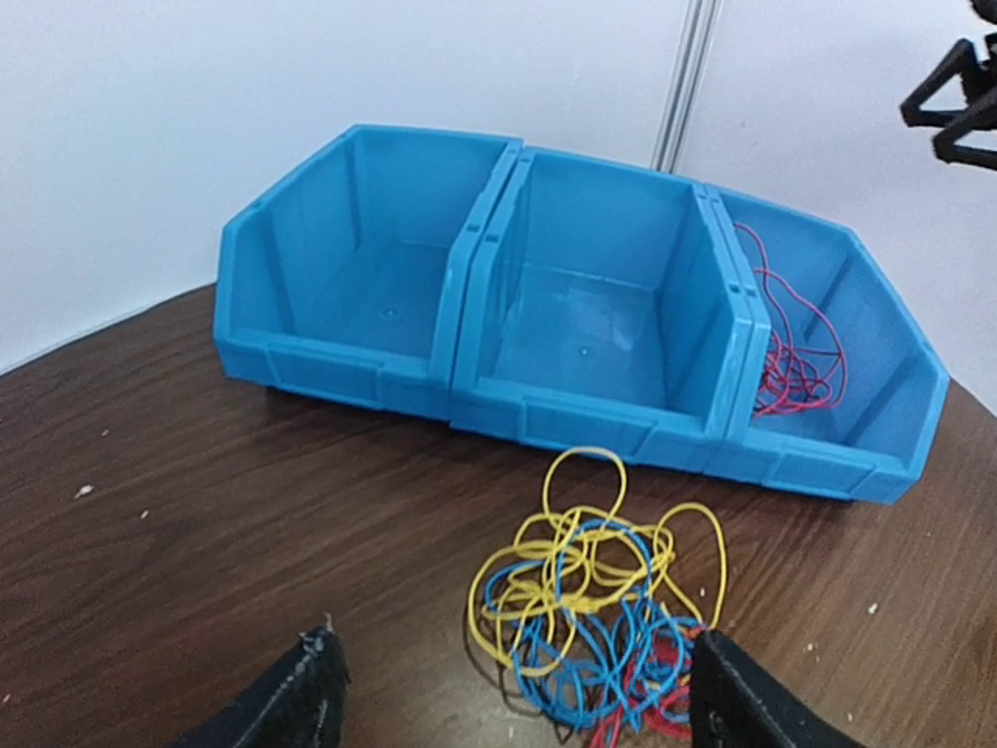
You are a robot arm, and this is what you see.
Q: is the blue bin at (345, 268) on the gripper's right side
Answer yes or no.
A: no
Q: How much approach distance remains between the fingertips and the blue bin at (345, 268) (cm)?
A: roughly 37.1 cm
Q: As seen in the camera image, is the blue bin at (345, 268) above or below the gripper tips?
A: above
